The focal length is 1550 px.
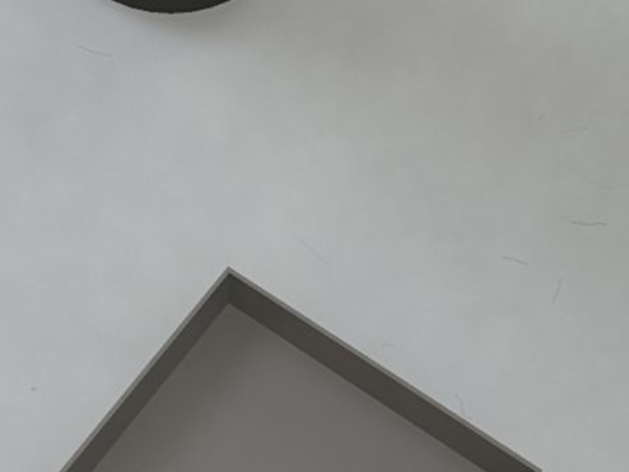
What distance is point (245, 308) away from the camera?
2.256 ft

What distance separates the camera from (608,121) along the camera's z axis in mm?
757

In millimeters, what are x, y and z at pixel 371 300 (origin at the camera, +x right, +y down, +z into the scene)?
(26, 29, 703)

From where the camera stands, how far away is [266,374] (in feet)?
2.23

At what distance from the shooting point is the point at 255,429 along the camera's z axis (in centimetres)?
66.6

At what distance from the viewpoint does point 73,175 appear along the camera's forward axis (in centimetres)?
72.5

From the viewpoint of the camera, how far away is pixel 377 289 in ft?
2.32

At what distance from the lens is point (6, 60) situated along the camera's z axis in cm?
75.4

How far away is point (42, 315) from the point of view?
690 millimetres

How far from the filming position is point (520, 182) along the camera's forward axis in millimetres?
737

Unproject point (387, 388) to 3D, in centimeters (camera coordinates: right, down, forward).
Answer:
(3.1, 6.5, 66.0)

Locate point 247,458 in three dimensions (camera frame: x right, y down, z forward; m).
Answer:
(-0.029, 0.096, 0.660)
